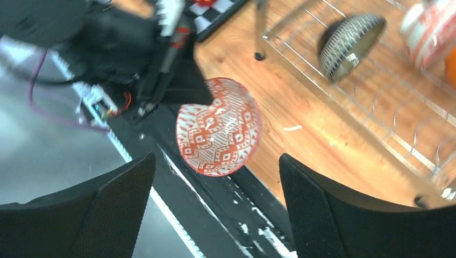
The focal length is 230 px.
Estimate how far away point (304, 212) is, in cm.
10.3
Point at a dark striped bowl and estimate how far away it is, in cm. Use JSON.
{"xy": [352, 45], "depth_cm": 31.8}
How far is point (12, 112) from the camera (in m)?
0.518
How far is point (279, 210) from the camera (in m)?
0.387
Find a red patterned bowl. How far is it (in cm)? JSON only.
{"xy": [218, 126], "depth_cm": 32.0}
